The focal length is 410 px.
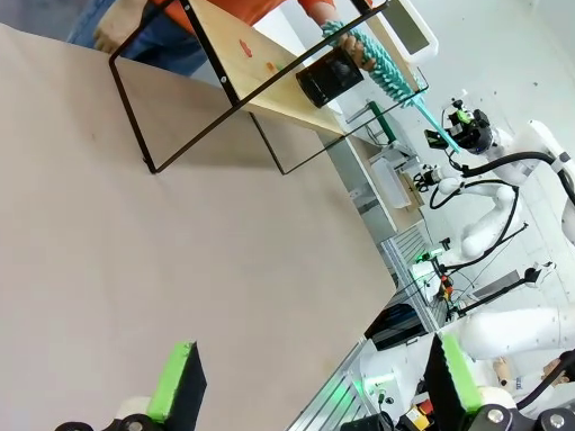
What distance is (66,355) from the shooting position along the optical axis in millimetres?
289

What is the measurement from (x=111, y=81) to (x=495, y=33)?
381.7 cm

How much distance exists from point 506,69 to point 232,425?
385.6cm

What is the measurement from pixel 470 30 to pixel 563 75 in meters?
0.979

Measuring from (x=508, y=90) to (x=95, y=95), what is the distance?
3.690 metres

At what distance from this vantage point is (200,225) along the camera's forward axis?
1.801ft

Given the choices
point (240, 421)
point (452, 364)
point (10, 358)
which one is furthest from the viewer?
point (240, 421)

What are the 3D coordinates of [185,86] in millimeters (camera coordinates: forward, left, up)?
(724, 193, 245)

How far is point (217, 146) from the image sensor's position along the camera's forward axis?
71.3 centimetres

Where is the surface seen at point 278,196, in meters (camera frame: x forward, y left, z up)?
(0.819, 0.019, 0.039)

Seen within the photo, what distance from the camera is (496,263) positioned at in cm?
336.8

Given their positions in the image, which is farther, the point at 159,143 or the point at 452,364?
the point at 159,143

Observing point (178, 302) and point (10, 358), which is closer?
point (10, 358)

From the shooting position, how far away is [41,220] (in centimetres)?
33.7

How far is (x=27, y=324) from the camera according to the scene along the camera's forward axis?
27.3 centimetres

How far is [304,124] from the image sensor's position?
2.062ft

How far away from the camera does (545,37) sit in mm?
2997
